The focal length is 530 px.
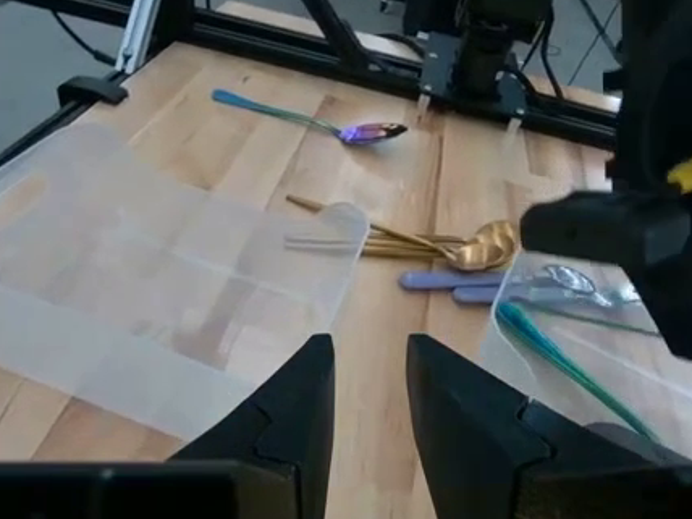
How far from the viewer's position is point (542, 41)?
58.8 centimetres

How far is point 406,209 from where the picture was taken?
45.9 cm

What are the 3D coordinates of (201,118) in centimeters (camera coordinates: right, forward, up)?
(-14.3, 51.1, 13.9)

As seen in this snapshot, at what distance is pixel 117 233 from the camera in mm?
365

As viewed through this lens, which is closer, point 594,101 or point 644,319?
point 644,319

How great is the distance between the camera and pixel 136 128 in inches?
18.75

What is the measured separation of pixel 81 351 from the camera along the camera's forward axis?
0.236 metres

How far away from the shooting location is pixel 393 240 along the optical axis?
0.419 meters

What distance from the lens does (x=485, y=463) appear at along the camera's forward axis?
0.232 ft

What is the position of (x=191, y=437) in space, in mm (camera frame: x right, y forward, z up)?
(-80, 265, -91)

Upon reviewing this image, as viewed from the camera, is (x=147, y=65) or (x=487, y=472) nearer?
(x=487, y=472)

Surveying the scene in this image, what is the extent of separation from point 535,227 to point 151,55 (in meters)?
0.531

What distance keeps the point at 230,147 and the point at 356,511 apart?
33.9cm

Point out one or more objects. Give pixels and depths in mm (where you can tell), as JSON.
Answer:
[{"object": "small clear tray", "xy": [655, 393]}, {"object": "teal-handled spoon", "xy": [574, 372], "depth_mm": 338}]

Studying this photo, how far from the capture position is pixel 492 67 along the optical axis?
601 mm

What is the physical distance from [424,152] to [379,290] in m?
0.219

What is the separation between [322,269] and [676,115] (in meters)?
0.233

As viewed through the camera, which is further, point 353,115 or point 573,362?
point 353,115
